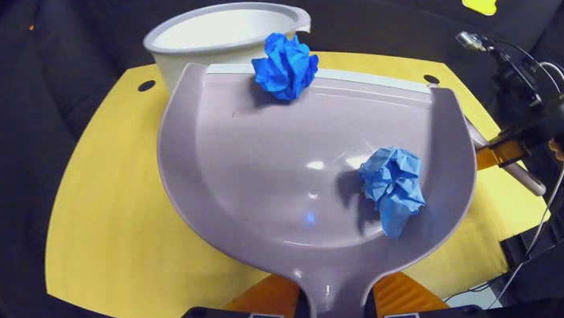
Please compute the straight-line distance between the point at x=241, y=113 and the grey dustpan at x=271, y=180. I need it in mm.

57 mm.

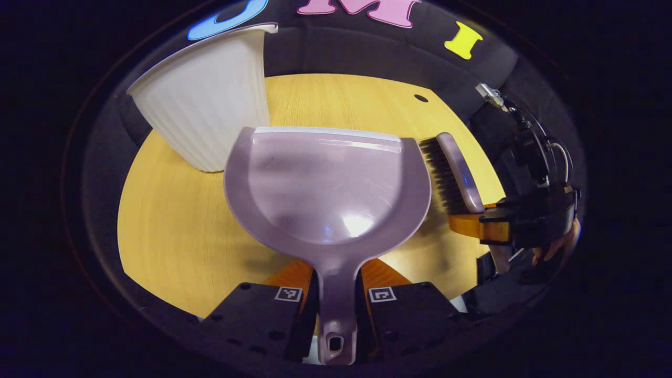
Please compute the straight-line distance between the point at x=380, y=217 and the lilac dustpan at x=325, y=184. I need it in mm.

64 mm.

